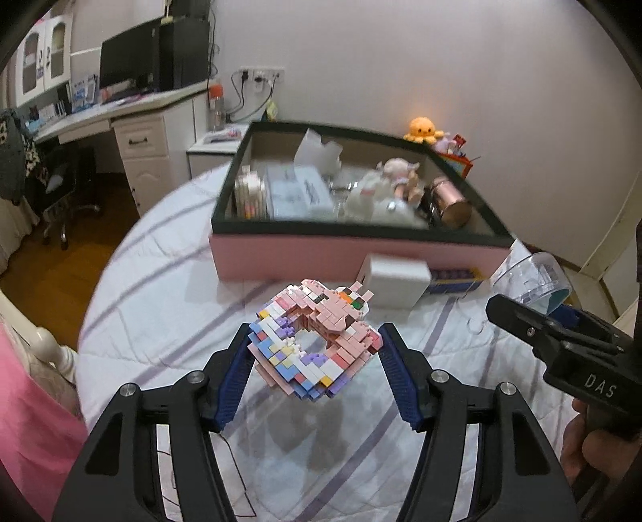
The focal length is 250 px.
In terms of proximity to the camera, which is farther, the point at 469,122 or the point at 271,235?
the point at 469,122

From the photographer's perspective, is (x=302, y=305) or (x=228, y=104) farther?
(x=228, y=104)

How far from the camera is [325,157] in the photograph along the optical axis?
0.263 meters

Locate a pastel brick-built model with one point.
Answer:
(317, 341)

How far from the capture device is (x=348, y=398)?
0.446 ft

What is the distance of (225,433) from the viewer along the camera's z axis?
4.34 inches

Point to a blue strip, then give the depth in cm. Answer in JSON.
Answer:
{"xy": [456, 279], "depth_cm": 19.8}

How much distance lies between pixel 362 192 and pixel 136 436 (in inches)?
8.96

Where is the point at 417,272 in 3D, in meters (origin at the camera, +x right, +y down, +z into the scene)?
(0.076, 0.006, 0.172)

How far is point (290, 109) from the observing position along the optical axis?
113.6 cm

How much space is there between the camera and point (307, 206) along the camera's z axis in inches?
8.07

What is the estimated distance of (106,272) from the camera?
0.168 meters

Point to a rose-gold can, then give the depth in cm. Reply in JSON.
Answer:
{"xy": [452, 201], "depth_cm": 24.7}

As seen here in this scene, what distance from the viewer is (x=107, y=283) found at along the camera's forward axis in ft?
0.522

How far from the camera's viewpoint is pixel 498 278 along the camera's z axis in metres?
0.231

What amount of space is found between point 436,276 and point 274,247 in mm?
137

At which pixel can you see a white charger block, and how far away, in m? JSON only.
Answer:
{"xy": [395, 277], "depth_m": 0.168}

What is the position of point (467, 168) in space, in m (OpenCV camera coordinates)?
(0.801, -0.501, 1.051)

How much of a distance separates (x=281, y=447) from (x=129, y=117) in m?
1.164

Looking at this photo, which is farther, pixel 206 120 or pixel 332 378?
pixel 206 120

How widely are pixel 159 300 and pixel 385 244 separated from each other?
0.175 metres
